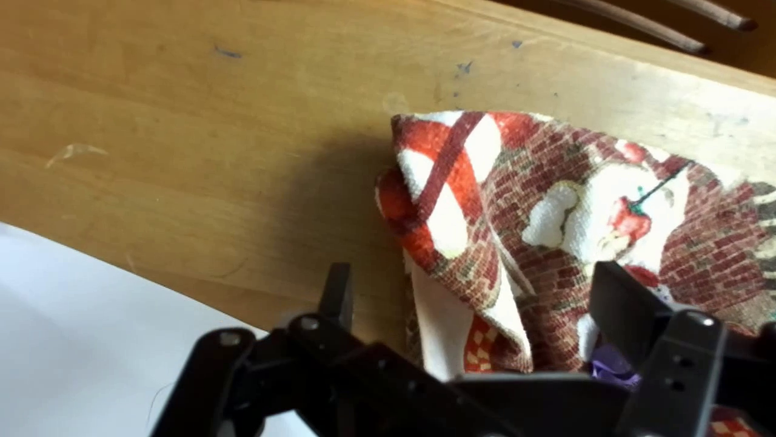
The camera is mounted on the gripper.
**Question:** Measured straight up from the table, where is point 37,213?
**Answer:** Around 0.000m.

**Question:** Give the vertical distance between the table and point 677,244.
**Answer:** Around 0.020m.

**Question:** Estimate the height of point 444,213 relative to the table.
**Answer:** Around 0.069m.

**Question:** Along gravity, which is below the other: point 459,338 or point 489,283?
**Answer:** Point 459,338.

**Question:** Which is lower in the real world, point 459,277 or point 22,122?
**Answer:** Point 22,122.

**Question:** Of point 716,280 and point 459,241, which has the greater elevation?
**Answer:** Point 459,241.

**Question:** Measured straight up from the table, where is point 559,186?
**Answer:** Around 0.030m.

